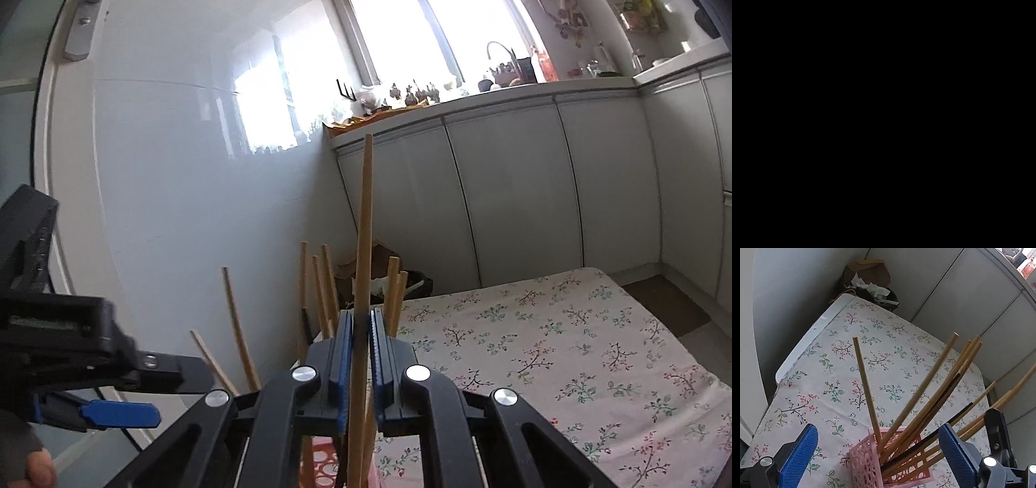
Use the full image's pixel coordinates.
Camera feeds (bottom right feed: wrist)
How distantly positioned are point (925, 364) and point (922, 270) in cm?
57.7

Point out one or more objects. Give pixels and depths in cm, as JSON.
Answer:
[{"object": "flowered tablecloth", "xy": [851, 377], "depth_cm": 33.7}, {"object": "pink perforated holder", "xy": [865, 467], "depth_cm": 18.6}]

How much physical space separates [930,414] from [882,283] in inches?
26.12

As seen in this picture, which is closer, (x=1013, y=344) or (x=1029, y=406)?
(x=1029, y=406)

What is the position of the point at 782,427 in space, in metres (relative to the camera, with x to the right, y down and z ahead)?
(-0.156, 0.086, 0.214)

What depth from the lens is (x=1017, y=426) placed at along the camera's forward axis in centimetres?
80.3

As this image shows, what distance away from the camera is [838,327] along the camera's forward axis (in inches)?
15.59

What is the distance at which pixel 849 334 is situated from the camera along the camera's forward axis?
40.1cm

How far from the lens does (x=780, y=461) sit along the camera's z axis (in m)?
0.06

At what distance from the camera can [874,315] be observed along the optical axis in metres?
0.50

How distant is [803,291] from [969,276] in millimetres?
772

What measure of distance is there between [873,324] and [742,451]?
1.402ft

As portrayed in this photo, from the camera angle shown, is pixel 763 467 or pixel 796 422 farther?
pixel 796 422

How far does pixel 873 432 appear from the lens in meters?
0.18

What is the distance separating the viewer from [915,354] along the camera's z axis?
478 mm

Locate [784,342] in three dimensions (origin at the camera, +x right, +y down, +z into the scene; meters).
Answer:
(-0.310, -0.084, 0.460)

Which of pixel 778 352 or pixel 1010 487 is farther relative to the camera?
pixel 778 352

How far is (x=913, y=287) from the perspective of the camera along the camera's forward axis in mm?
856
